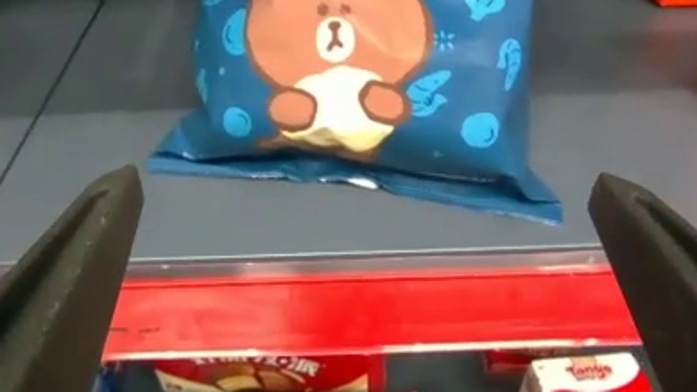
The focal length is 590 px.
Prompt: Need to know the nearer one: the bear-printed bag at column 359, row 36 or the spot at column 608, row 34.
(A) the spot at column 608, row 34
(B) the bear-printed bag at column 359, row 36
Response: B

